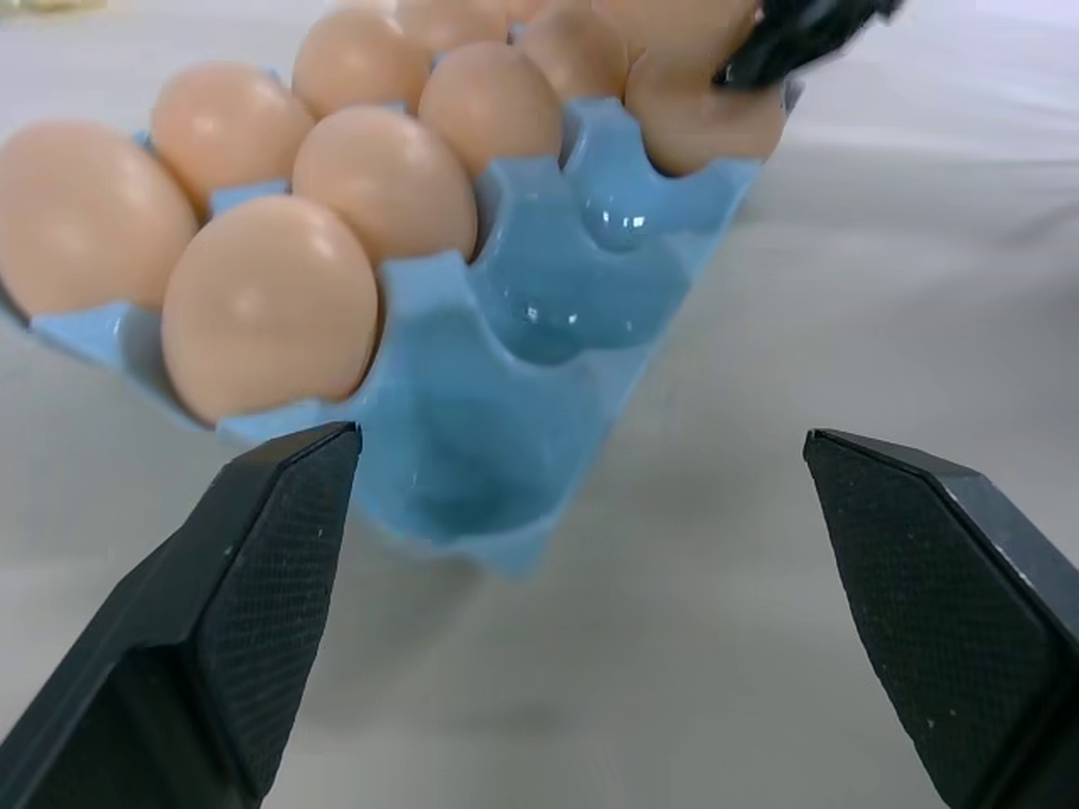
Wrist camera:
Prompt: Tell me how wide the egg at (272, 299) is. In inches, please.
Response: ~1.7in.

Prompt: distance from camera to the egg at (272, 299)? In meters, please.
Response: ~0.124m.

